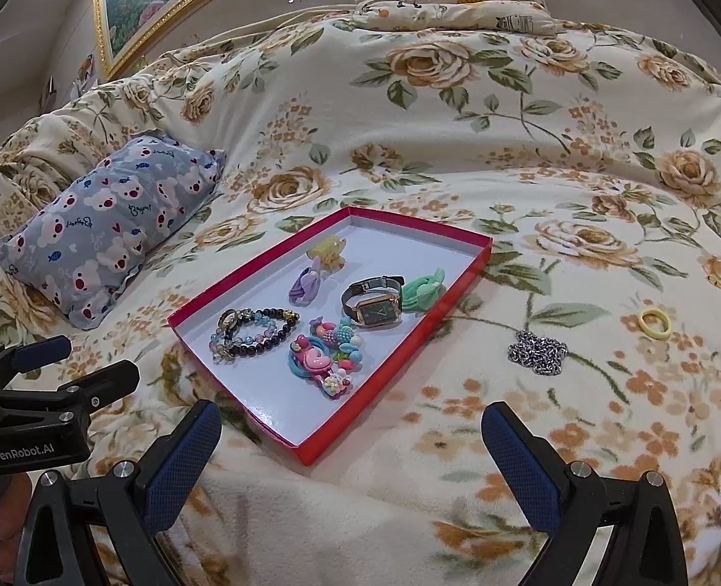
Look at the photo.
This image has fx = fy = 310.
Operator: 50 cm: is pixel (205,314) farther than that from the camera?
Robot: No
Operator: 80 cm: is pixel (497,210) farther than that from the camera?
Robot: No
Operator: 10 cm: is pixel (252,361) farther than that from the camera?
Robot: Yes
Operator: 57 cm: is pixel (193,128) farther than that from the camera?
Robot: Yes
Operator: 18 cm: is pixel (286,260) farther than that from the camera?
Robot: Yes
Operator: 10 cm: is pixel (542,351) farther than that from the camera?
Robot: Yes
